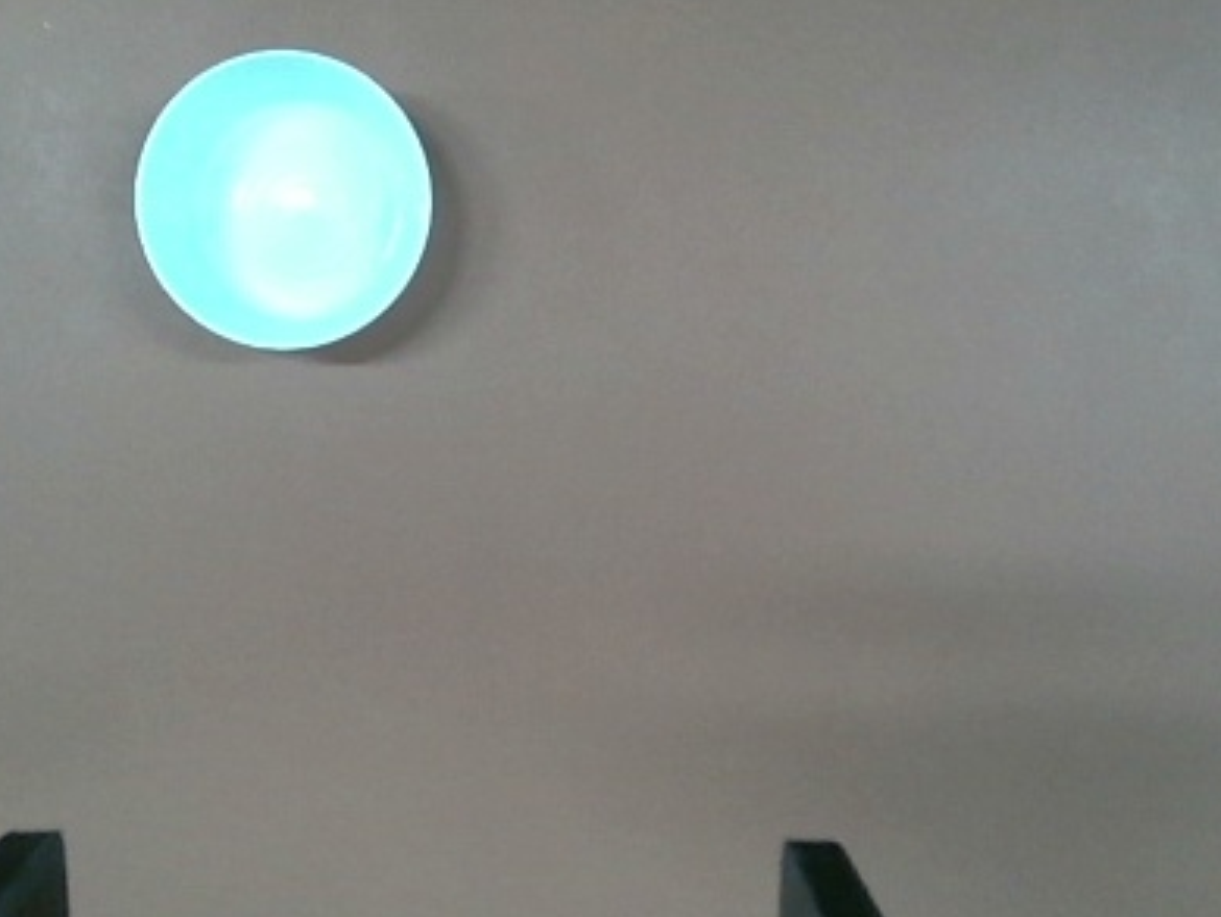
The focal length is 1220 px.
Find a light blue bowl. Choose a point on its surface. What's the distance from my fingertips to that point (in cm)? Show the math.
Where the fingertips would meet: pixel (435, 868), depth ~ 16.4 cm
Light blue bowl: pixel (280, 204), depth ~ 52.4 cm
Ahead = object depth - fingertip depth = 52.4 - 16.4 = 36.0 cm
Right of the fingertips ~ -9.1 cm
Down from the fingertips ~ -15.6 cm
Distance = sqrt(ahead**2 + right**2 + down**2) = sqrt(36.0**2 + (-9.1)**2 + (-15.6)**2) = 40.3 cm
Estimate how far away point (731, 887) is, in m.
0.542
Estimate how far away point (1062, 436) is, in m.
0.531
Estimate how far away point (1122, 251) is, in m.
0.526
